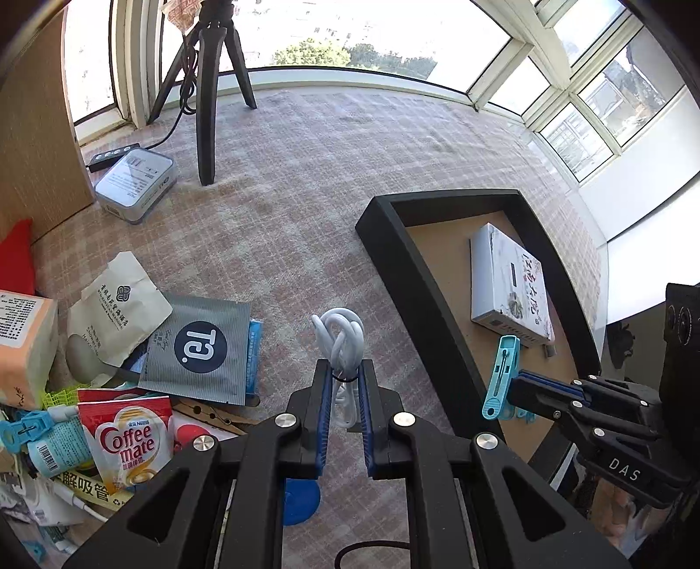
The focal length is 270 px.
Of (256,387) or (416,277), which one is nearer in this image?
(256,387)

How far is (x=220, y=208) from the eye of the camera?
21.6 cm

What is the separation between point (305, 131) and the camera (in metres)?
0.294

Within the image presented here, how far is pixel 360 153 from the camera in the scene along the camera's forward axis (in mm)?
310

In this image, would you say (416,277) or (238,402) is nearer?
(238,402)

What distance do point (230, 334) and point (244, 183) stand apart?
152 millimetres

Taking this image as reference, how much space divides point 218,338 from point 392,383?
0.140 m

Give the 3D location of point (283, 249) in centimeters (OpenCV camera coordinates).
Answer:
(-5.4, -4.0, 22.4)

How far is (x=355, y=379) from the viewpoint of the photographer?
0.411 ft

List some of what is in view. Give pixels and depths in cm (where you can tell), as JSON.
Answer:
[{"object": "Coffee mate packet", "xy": [131, 438]}, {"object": "tripod", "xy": [206, 110], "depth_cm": 17.1}, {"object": "container", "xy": [420, 280], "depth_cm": 20.4}, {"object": "peg", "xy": [503, 363], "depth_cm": 14.2}, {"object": "coiled white cable", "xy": [339, 333]}]

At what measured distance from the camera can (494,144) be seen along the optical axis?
0.541 m

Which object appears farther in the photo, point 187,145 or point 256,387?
point 187,145

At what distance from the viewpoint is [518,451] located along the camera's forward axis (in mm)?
229

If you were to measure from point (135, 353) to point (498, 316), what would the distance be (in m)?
0.317

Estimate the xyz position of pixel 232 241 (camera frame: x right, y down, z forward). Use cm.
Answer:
(-9.6, -4.7, 21.0)

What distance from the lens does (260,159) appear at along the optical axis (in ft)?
0.832

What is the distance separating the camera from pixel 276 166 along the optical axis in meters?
0.257

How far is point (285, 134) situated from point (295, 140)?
17mm
